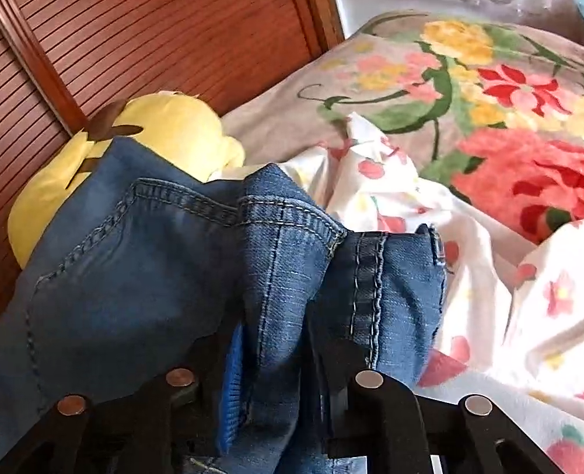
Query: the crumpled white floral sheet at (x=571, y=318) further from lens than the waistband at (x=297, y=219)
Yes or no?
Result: Yes
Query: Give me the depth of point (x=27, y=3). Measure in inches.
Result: I'd estimate 15.1 in.
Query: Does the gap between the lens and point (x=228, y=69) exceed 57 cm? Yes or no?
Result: Yes
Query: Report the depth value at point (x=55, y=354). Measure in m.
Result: It's roughly 0.133 m from the lens.
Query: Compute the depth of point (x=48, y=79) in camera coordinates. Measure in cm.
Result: Estimated at 47.0 cm.
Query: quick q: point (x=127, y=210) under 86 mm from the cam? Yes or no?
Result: No
